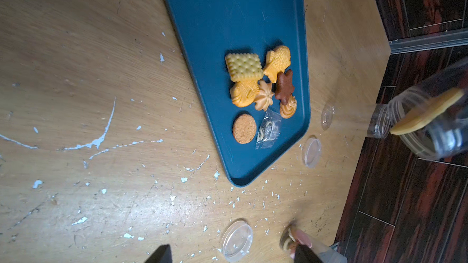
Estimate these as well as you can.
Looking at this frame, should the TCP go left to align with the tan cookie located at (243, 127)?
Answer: No
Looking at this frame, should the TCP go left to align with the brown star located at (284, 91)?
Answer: No
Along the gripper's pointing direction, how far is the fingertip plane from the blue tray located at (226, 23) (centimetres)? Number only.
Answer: 19.8
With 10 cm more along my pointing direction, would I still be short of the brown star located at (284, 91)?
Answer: Yes
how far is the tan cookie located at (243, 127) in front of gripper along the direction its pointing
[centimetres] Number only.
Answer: 18.7
